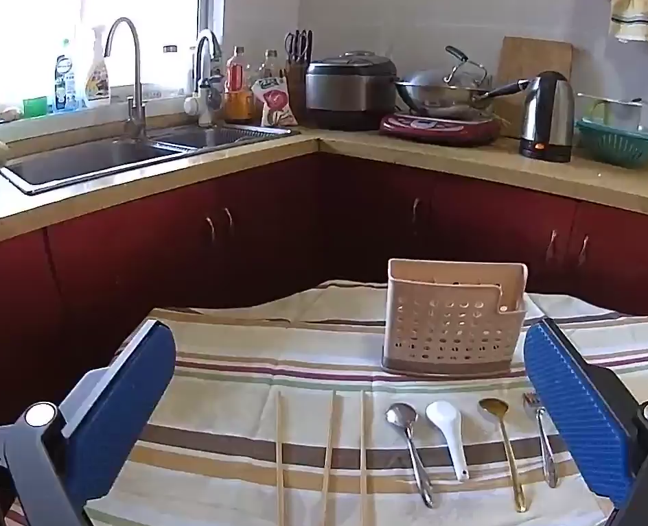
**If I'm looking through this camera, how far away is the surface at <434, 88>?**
1099 millimetres

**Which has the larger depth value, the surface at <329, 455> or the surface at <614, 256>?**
the surface at <614, 256>

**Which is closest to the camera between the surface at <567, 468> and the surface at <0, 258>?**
the surface at <567, 468>

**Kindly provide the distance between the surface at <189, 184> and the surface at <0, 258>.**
428 millimetres

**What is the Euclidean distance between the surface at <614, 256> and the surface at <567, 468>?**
618 millimetres

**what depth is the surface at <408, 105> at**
1204 millimetres

